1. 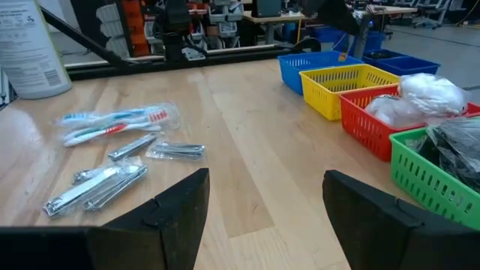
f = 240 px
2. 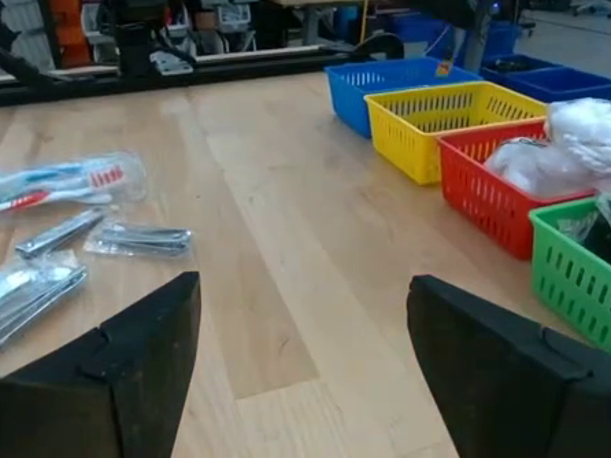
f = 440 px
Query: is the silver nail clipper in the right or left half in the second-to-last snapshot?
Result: Left.
